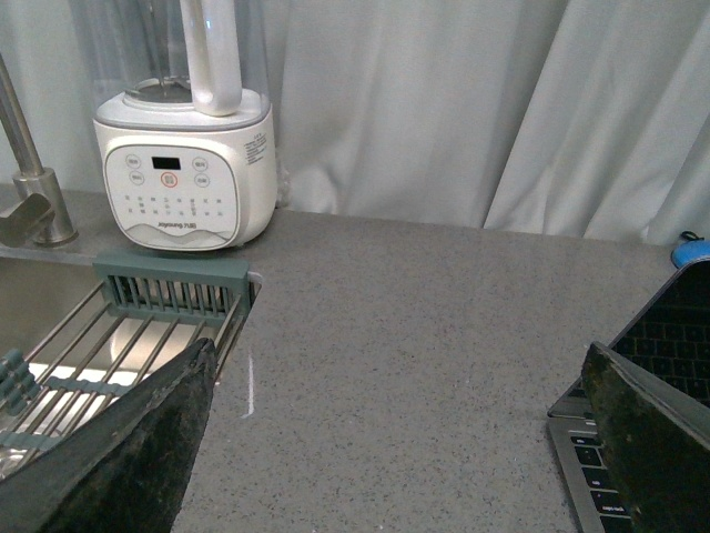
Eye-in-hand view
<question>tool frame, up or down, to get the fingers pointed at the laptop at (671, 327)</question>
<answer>down</answer>
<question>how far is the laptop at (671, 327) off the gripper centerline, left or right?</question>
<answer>18.5cm to the right</answer>
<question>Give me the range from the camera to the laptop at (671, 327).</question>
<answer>27.0cm</answer>
